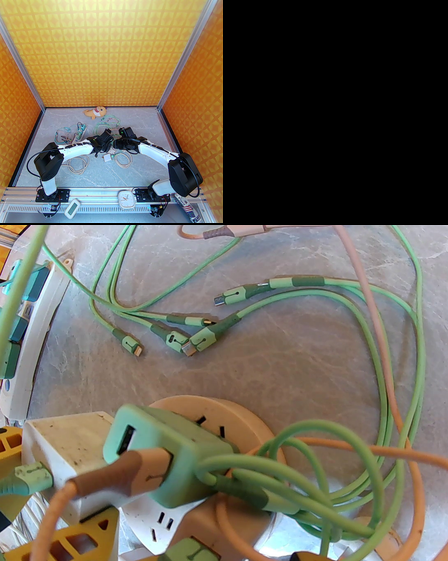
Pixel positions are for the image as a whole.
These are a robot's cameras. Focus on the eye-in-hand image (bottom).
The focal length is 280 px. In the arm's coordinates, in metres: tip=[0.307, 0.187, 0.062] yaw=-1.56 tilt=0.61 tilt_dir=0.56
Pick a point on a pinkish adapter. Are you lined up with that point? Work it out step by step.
Pinkish adapter: pixel (199, 525)
Where the gripper would land if lowered straight down: (230, 555)
Gap right in the image ≈ -0.007 m
Gap up in the image ≈ 0.015 m
Image right, in the arm's axes = (cos(yaw), sin(yaw)) = (cos(-1.56), sin(-1.56)) = (0.011, -1.000)
Image up, in the arm's axes = (-sin(yaw), cos(yaw)) = (1.000, 0.011)
Move = gap right * image right + gap up * image up = -0.007 * (0.011, -1.000) + 0.015 * (1.000, 0.011) = (0.015, 0.007) m
Goal = tip + move = (0.307, 0.187) + (0.015, 0.007) = (0.322, 0.194) m
Distance to move = sqrt(0.015^2 + 0.007^2) = 0.017 m
Lined up (within 0.02 m)? 0.017 < 0.02, so yes
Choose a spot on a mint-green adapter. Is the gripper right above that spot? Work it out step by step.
Mint-green adapter: pixel (188, 467)
Where the gripper would land if lowered straight down: (230, 555)
Gap right in the image ≈ -0.011 m
Gap up in the image ≈ 0.033 m
Image right, in the arm's axes = (cos(yaw), sin(yaw)) = (cos(-1.56), sin(-1.56)) = (0.011, -1.000)
Image up, in the arm's axes = (-sin(yaw), cos(yaw)) = (1.000, 0.011)
Move = gap right * image right + gap up * image up = -0.011 * (0.011, -1.000) + 0.033 * (1.000, 0.011) = (0.033, 0.011) m
Goal = tip + move = (0.307, 0.187) + (0.033, 0.011) = (0.340, 0.198) m
Distance to move = sqrt(0.033^2 + 0.011^2) = 0.035 m
Lined up (within 0.02 m)? 0.035 >= 0.02, so no
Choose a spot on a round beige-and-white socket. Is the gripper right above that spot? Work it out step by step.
Round beige-and-white socket: pixel (227, 415)
Where the gripper would land if lowered straight down: (230, 555)
Gap right in the image ≈ -0.014 m
Gap up in the image ≈ 0.052 m
Image right, in the arm's axes = (cos(yaw), sin(yaw)) = (cos(-1.56), sin(-1.56)) = (0.011, -1.000)
Image up, in the arm's axes = (-sin(yaw), cos(yaw)) = (1.000, 0.011)
Move = gap right * image right + gap up * image up = -0.014 * (0.011, -1.000) + 0.052 * (1.000, 0.011) = (0.052, 0.015) m
Goal = tip + move = (0.307, 0.187) + (0.052, 0.015) = (0.359, 0.202) m
Distance to move = sqrt(0.052^2 + 0.015^2) = 0.054 m
Lined up (within 0.02 m)? 0.054 >= 0.02, so no
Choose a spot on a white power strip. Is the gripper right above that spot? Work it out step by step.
White power strip: pixel (35, 329)
Where the gripper would land if lowered straight down: (230, 555)
Gap right in the image ≈ -0.241 m
Gap up in the image ≈ 0.154 m
Image right, in the arm's axes = (cos(yaw), sin(yaw)) = (cos(-1.56), sin(-1.56)) = (0.011, -1.000)
Image up, in the arm's axes = (-sin(yaw), cos(yaw)) = (1.000, 0.011)
Move = gap right * image right + gap up * image up = -0.241 * (0.011, -1.000) + 0.154 * (1.000, 0.011) = (0.151, 0.243) m
Goal = tip + move = (0.307, 0.187) + (0.151, 0.243) = (0.458, 0.430) m
Distance to move = sqrt(0.151^2 + 0.243^2) = 0.286 m
Lined up (within 0.02 m)? 0.286 >= 0.02, so no
